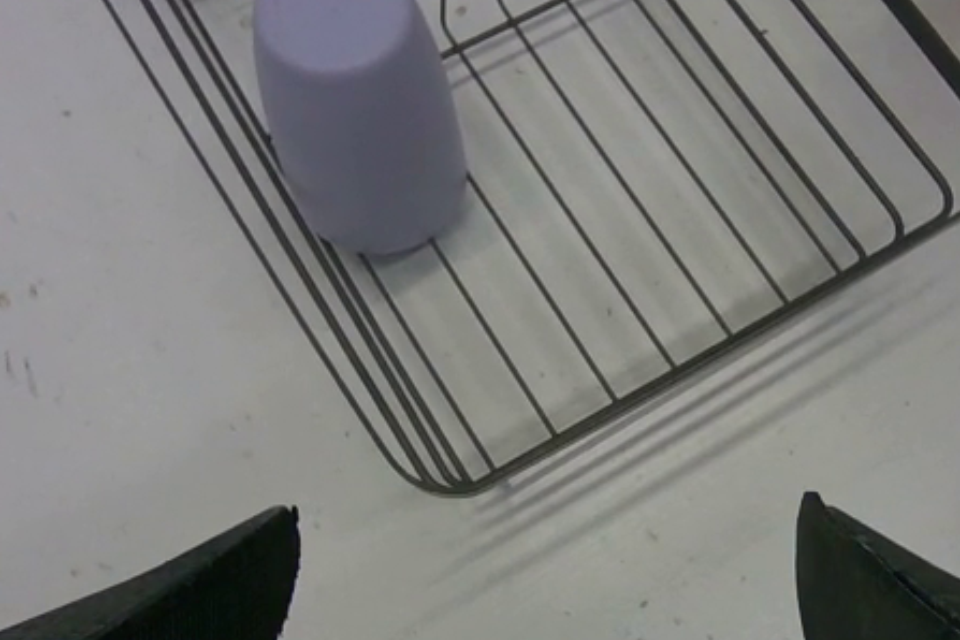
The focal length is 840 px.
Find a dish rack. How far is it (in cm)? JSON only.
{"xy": [718, 119], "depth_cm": 42.2}
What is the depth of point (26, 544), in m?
0.35
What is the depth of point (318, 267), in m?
0.39
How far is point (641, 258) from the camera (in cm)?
40.0
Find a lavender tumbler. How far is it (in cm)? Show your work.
Position in the image: (359, 114)
Edge pixels: (269, 125), (445, 75)
Size in pixels = sqrt((445 - 269)**2 + (125 - 75)**2) = 183 px
Physical size ~ 6.5 cm
Distance from the camera = focal length * physical size / size in pixels = 840 * 6.5 / 183 = 29.8 cm
